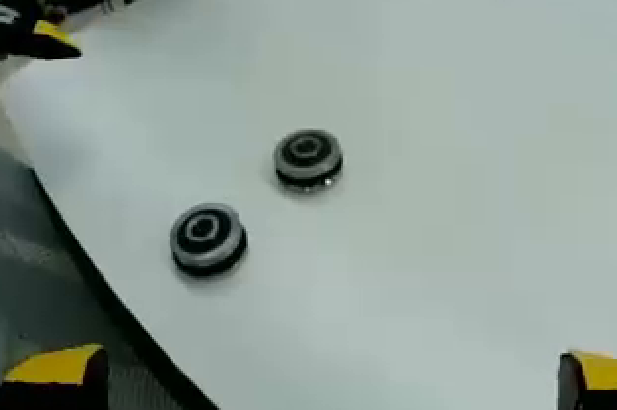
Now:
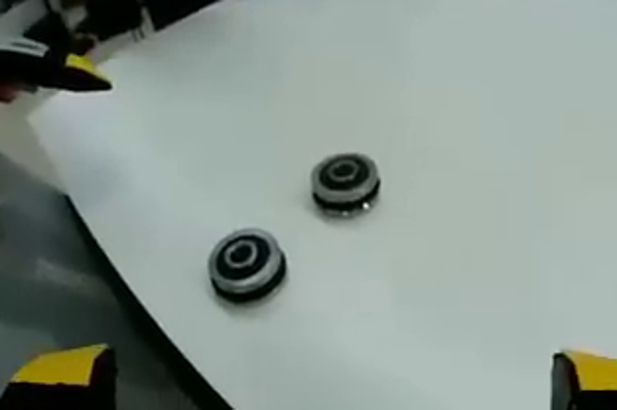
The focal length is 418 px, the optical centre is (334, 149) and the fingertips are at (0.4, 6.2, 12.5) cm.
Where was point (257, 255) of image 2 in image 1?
[218, 229]
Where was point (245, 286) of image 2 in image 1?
[206, 260]
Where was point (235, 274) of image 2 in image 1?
[196, 248]
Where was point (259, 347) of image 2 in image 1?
[221, 324]
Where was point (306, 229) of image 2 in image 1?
[268, 205]
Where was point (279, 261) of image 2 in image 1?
[239, 236]
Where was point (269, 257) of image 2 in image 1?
[229, 231]
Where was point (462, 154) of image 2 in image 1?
[428, 135]
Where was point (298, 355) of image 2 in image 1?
[260, 332]
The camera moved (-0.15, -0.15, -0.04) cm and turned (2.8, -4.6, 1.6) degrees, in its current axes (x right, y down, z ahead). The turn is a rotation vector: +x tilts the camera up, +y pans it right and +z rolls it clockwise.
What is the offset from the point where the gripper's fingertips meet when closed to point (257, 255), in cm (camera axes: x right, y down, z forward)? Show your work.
Same point in image 1: (218, 229)
Lens distortion: small
With the camera's turn undone = (218, 229) rotated by (-2.8, 4.6, -1.6) degrees = (255, 251)
Parallax in y = 251 - 255 = -4 px, too small to triangulate
Depth ≈ 21.8 cm
Right of the camera ≈ -4.2 cm
Down from the camera ≈ 5.7 cm
Offset = (right, down, depth) - fingertips = (-4.2, 5.7, 21.8) - (0.4, 6.2, 12.5) = (-4.6, -0.5, 9.3) cm
Would closing now pinch that exact spot? no
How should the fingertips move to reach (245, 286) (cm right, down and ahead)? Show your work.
Same point in image 1: (206, 260)
Lens distortion: small
With the camera's turn undone = (206, 260) rotated by (-2.8, 4.6, -1.6) degrees = (244, 283)
Parallax in y = 283 - 286 = -3 px, too small to triangulate
Depth ≈ 20.7 cm
Right of the camera ≈ -4.7 cm
Down from the camera ≈ 7.2 cm
Offset = (right, down, depth) - fingertips = (-4.7, 7.2, 20.7) - (0.4, 6.2, 12.5) = (-5.1, 1.0, 8.2) cm
Would closing now pinch that exact spot? no
